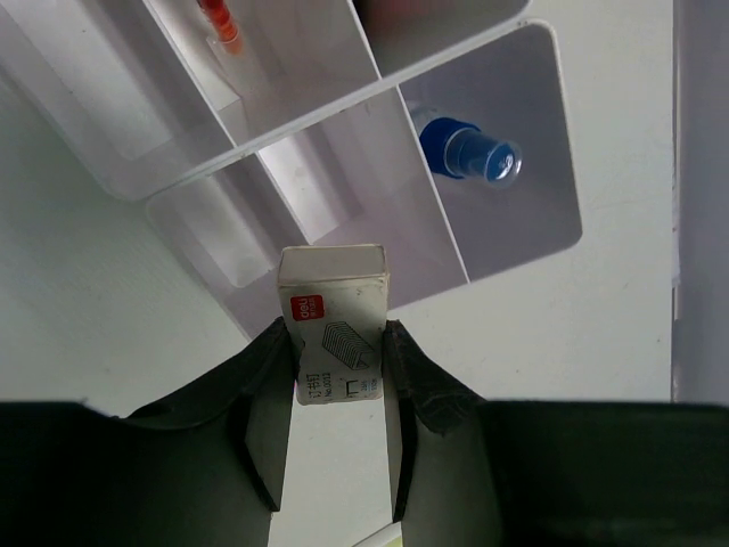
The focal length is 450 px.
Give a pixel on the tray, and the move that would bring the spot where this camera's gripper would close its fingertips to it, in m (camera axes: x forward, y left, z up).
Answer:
[535, 228], offset (0.047, -0.085, 0.038)

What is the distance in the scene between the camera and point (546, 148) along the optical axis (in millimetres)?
172

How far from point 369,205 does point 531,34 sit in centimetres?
13.4

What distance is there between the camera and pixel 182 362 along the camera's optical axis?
0.934ft

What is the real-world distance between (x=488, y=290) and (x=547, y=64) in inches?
9.61

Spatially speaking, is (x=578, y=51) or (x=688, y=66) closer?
(x=578, y=51)

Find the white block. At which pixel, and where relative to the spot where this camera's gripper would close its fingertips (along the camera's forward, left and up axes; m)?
(333,285), offset (-0.031, 0.001, 0.015)

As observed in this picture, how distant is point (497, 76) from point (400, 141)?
42 millimetres

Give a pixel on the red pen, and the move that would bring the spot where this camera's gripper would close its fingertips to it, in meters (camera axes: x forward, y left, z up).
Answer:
(219, 25), offset (0.030, 0.050, 0.119)

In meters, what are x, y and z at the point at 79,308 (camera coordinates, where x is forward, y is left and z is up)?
(0.245, 0.153, -0.017)

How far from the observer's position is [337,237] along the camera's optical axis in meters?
0.285

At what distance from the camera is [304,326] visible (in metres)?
0.126

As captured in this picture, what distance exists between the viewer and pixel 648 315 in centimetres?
50.1

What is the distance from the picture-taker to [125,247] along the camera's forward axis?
0.798ft

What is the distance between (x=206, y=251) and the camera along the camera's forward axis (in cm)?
26.0

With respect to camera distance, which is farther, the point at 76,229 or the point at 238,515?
the point at 76,229

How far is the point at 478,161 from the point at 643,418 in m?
0.140

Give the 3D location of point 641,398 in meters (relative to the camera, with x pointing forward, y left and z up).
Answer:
(0.579, -0.374, -0.158)

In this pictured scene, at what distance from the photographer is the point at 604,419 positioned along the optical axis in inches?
1.29

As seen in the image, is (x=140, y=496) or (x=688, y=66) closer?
(x=140, y=496)
